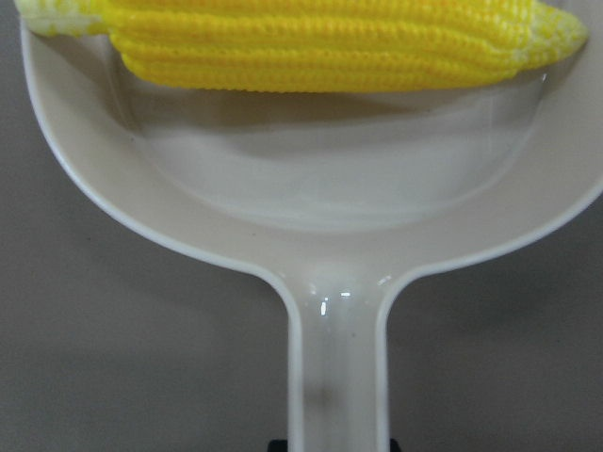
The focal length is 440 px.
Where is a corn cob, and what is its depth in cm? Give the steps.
Pixel: (361, 46)
Edges: (114, 46), (581, 46)
Size in the image = 581 − 114 = 467 px
Physical size ≈ 17.9 cm
Distance from the camera = focal length × physical size / size in the image = 440 × 17.9 / 467 = 16.9 cm
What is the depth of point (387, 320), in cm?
20.4
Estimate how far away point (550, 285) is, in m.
0.199
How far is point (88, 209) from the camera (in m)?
0.204
